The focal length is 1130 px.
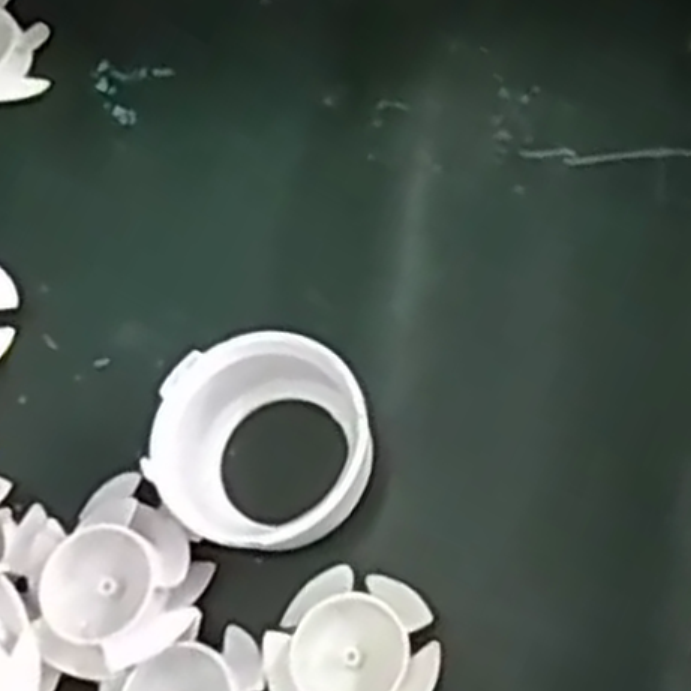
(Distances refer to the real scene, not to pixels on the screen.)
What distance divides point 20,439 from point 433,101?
154mm

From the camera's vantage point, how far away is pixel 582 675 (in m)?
0.28

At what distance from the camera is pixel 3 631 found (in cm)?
28.6

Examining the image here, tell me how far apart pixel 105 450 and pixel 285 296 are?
0.07 m

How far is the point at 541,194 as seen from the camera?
332mm

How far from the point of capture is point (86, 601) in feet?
0.94

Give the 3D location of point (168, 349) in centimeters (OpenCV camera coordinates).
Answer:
(-4.9, 0.1, 33.2)

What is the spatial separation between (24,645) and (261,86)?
0.592 ft

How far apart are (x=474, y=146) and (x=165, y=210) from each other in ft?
0.31

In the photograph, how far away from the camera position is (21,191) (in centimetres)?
35.7

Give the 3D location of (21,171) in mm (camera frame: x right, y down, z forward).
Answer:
(-97, -53, 359)

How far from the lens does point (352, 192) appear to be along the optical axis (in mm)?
340

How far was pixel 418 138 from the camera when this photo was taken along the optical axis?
1.122 ft

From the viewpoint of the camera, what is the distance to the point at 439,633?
0.951ft

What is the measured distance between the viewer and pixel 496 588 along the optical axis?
0.946 ft

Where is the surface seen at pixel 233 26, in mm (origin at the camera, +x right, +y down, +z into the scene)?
(-36, -104, 374)
